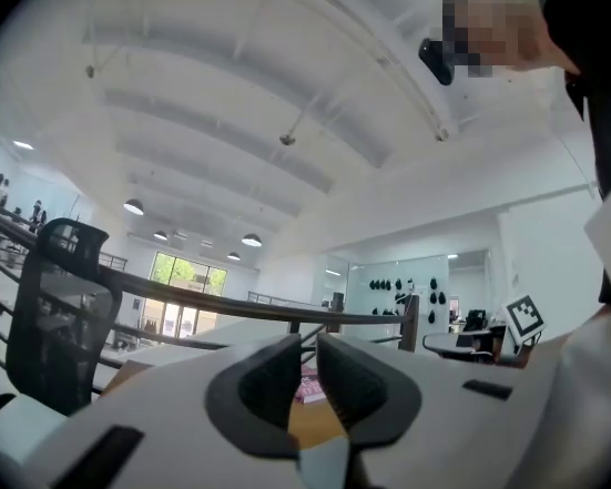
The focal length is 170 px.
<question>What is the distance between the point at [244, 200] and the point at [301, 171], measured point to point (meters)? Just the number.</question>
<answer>2.010</answer>
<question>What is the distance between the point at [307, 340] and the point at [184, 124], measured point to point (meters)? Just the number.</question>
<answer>4.483</answer>
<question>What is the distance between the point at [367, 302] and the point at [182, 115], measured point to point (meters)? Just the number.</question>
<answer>6.148</answer>
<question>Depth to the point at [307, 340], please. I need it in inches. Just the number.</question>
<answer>97.3</answer>
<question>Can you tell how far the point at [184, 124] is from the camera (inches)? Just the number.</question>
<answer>93.2</answer>
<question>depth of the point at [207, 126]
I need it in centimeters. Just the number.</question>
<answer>257.9</answer>
